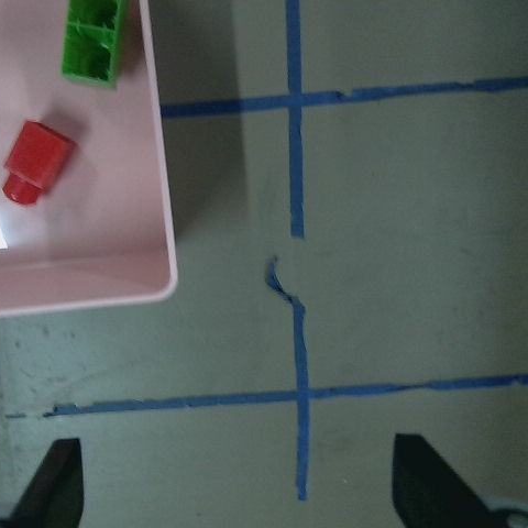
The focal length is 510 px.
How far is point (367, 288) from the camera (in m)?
0.407
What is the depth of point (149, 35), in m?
0.275
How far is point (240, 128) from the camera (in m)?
0.382
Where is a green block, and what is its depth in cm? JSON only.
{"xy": [96, 21], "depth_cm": 34.2}
